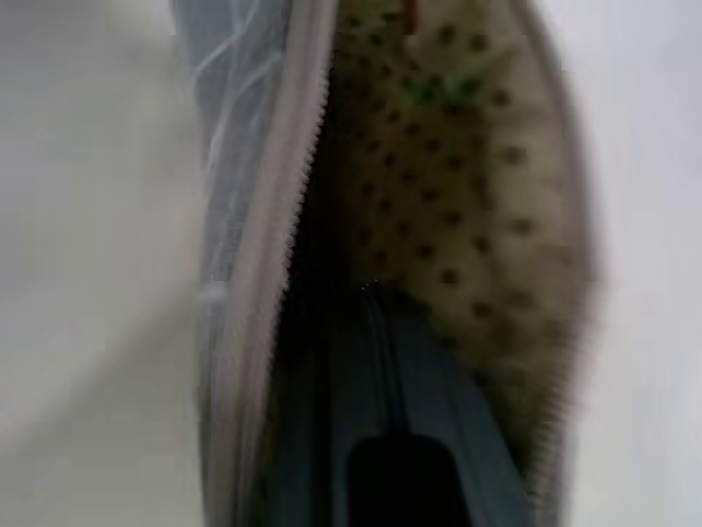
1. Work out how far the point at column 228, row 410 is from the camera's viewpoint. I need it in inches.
2.5in
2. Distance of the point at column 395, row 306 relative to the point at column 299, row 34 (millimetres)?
52mm
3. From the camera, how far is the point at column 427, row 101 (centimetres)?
9.6cm
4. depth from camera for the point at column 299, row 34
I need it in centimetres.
7.1cm
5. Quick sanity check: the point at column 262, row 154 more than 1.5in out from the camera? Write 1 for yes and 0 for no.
1
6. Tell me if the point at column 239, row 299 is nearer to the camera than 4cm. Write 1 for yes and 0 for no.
0
